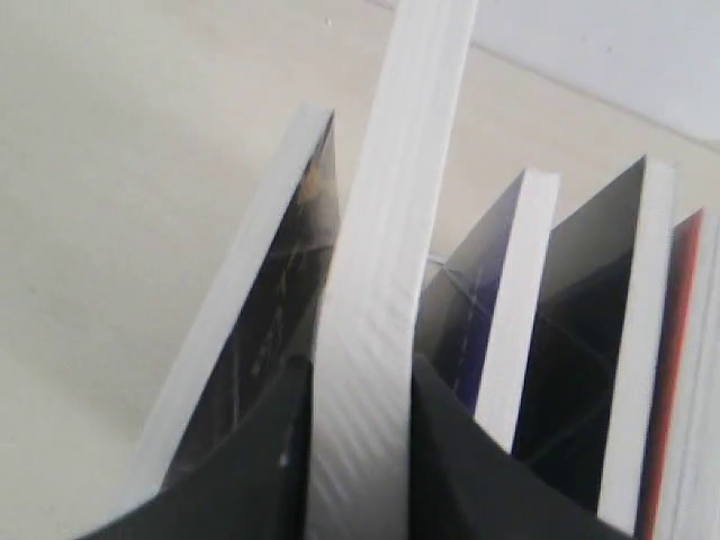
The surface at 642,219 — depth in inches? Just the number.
6.8
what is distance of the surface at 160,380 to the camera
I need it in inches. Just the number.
14.0
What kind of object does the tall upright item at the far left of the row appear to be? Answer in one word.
Book
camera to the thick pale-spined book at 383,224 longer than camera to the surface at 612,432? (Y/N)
N
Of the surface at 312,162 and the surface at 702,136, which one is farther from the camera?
surface at 702,136
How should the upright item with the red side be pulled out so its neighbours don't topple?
Slowly and straight up
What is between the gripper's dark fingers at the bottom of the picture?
A white-edged upright slab, like a book
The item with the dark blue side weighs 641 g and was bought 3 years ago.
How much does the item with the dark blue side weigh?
641 g
